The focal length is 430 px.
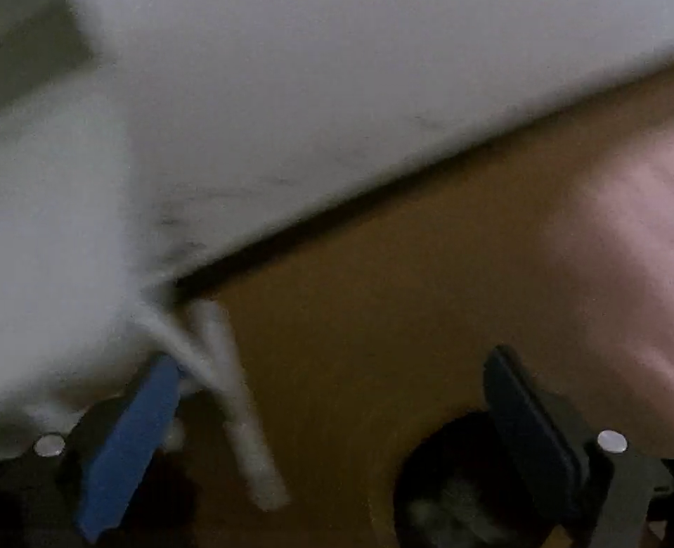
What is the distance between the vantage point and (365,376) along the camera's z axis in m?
0.878

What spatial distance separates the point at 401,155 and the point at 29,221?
899 millimetres

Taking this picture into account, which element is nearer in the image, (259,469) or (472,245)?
(259,469)

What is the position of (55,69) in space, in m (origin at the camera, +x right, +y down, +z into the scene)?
(-0.431, -0.303, 0.504)

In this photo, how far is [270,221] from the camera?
102.1cm

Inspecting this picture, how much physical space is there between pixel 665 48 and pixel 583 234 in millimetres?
1411

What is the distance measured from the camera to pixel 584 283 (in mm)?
472

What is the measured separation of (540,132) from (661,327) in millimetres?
991

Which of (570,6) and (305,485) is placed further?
(570,6)

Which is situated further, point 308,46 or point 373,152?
point 373,152

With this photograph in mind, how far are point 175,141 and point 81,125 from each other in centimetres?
43.8

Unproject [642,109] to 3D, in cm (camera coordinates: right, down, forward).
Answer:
(106.6, -54.6, 114.5)

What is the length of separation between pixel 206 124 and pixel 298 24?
25.3 centimetres

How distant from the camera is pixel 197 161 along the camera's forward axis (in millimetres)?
817

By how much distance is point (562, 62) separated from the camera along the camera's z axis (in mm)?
1007

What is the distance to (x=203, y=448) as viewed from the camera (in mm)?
839

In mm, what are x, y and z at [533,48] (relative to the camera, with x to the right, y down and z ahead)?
(513, -572, 928)

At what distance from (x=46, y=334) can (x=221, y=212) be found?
2.545 feet

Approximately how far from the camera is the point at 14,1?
1.296 feet

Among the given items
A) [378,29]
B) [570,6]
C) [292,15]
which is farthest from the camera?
[570,6]

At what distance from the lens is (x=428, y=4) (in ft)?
2.418

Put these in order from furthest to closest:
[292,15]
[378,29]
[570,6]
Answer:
[570,6] → [378,29] → [292,15]

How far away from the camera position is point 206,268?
3.539 feet
